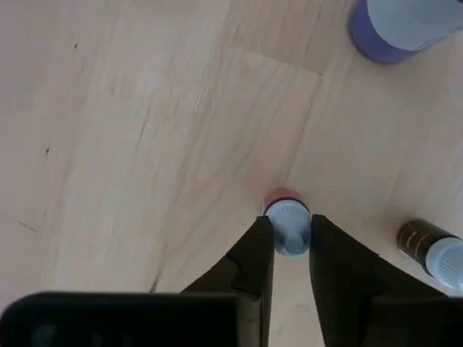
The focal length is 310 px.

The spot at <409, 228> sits 13 cm from the camera.
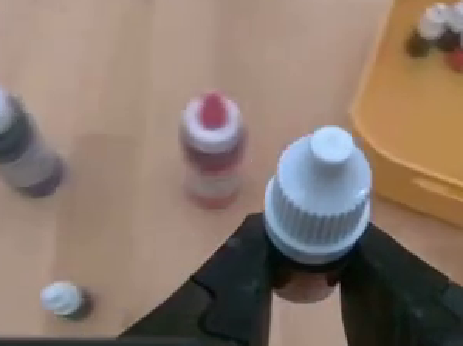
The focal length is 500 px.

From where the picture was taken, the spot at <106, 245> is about 32 cm away.
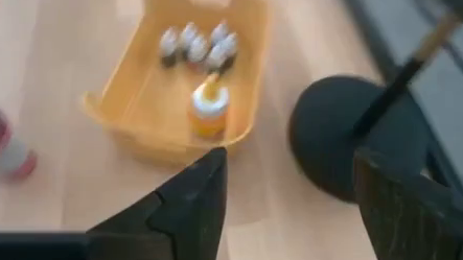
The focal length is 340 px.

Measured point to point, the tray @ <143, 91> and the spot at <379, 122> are 27 cm apart.
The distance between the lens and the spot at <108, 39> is 42 cm.
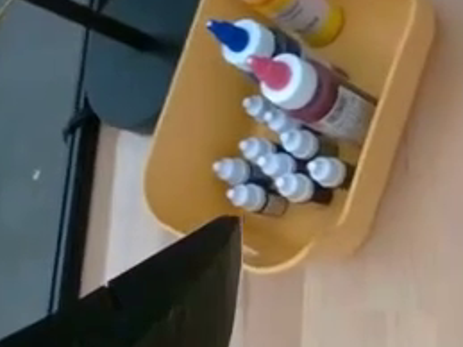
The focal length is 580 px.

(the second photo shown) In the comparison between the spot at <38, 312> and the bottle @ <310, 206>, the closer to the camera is the bottle @ <310, 206>.
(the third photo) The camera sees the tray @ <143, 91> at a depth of 38 cm.
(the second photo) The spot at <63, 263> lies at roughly 31 cm from the camera.
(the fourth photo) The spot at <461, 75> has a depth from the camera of 33 cm.
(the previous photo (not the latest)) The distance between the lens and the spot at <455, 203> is 7 cm.
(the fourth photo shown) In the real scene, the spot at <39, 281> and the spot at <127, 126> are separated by 167 cm, point to point.
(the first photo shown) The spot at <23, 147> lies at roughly 14 cm from the camera.
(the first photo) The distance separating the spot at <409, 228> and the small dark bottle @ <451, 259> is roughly 2 cm.
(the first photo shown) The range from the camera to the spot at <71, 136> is 14 cm.
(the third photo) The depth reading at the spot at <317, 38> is 47 cm.
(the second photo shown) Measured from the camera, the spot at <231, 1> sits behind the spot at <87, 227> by 7 cm.
